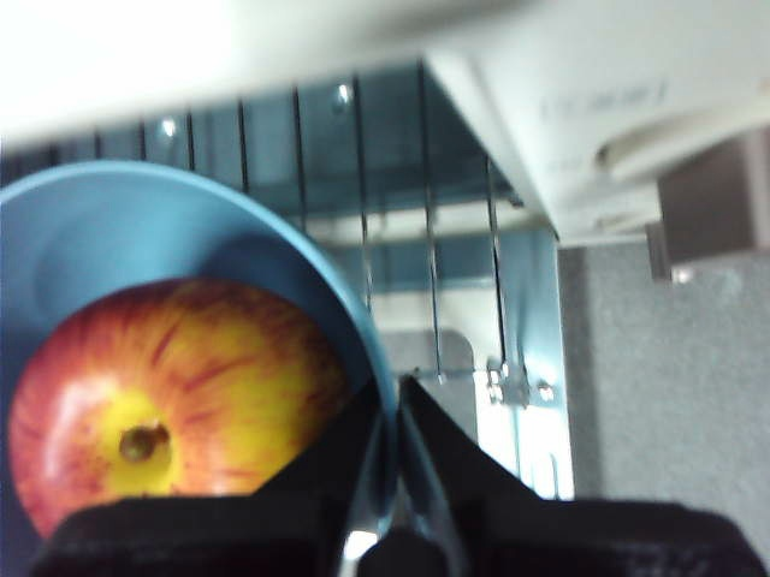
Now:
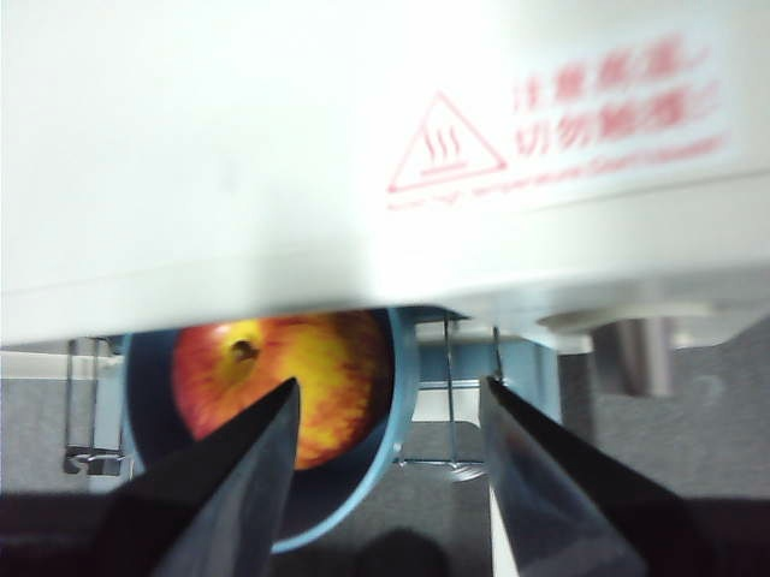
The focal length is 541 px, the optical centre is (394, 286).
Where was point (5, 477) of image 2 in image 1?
out of view
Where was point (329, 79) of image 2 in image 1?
out of view
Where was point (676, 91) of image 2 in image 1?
out of view
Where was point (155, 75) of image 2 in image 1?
out of view
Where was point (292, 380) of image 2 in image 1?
on the gripper
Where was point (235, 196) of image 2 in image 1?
out of view
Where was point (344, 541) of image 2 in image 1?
hidden
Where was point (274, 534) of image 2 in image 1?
on the gripper
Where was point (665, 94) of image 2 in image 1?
out of view
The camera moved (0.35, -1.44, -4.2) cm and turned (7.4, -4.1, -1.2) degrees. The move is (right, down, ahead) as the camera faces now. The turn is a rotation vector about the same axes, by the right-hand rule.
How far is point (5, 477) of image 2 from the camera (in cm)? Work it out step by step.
Same point in image 1: out of view, so can't triangulate
Depth by eye ≈ 40.4 cm
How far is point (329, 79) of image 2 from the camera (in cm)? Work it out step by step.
Same point in image 1: out of view, so can't triangulate
Depth by eye ≈ 9.7 cm
